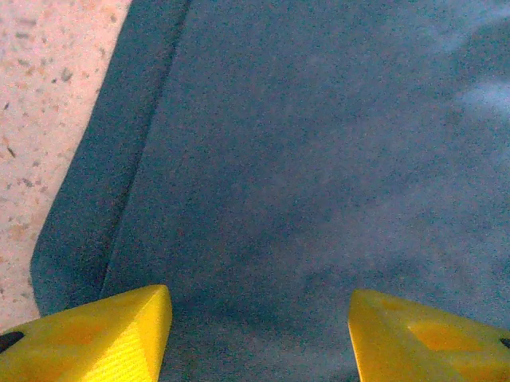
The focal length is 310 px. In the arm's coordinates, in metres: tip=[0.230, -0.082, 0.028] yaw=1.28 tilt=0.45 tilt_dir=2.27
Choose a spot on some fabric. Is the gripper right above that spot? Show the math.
Fabric: pixel (284, 155)
Spot straight below the gripper: (246, 281)
Gap right in the image ≈ 0.014 m
Gap up in the image ≈ 0.045 m
Image right, in the arm's axes = (cos(yaw), sin(yaw)) = (cos(1.28), sin(1.28)) = (0.287, 0.958)
Image up, in the arm's axes = (-sin(yaw), cos(yaw)) = (-0.958, 0.287)
Move = gap right × image right + gap up × image up = 0.014 × (0.287, 0.958) + 0.045 × (-0.958, 0.287) = (-0.039, 0.026) m
Target = tip + move = (0.230, -0.082) + (-0.039, 0.026) = (0.191, -0.056) m
Length of the move = √((-0.039)² + 0.026²) = 0.047 m
Lined up (within 0.02 m)? 0.047 ≥ 0.02, so no
